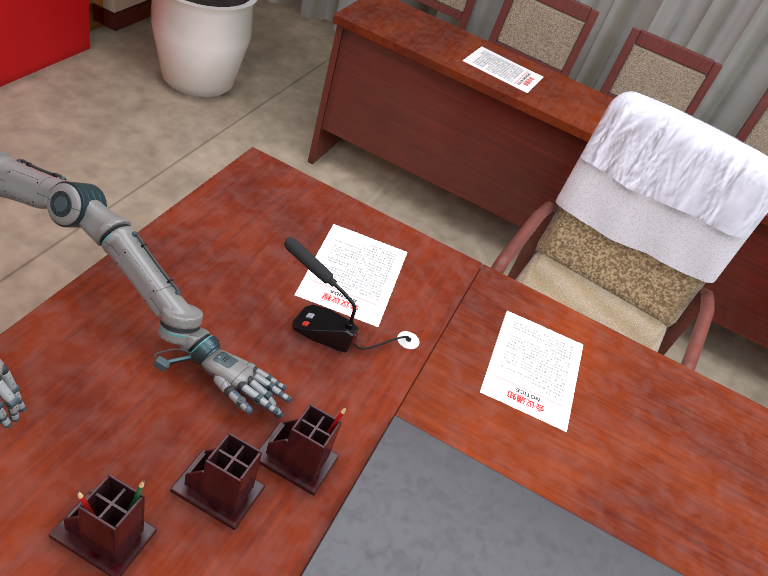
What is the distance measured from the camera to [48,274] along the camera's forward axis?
244.6 centimetres

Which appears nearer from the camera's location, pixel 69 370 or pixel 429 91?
pixel 69 370

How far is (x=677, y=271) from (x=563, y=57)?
153.4 cm

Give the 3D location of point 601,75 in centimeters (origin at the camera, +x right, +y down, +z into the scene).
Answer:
(122.0, -119.2, 388.3)

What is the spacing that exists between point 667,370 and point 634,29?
2.05m

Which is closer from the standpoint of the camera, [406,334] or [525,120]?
[406,334]

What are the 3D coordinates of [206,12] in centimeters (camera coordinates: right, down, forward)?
(-79.4, -123.3, 309.7)

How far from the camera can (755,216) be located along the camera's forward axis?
6.863 feet

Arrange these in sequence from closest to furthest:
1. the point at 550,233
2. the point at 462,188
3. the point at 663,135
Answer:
the point at 663,135 → the point at 550,233 → the point at 462,188

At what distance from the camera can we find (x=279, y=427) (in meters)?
1.34

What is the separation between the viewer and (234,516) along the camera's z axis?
119.6 cm

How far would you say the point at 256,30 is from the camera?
4.12m

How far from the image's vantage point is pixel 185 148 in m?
3.15

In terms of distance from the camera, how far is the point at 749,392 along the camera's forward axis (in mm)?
2958

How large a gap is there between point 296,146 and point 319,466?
93.57 inches

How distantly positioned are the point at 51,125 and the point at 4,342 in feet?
6.59

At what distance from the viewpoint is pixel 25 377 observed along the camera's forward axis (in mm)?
1294

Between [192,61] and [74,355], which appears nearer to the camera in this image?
[74,355]

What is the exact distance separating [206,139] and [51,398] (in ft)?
7.12

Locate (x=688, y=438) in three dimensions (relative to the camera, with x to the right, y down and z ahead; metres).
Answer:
(0.712, 0.352, 1.617)

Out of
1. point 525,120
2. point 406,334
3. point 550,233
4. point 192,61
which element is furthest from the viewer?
point 192,61

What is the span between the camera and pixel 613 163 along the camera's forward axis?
2207 mm

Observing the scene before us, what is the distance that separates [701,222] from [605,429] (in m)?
0.93
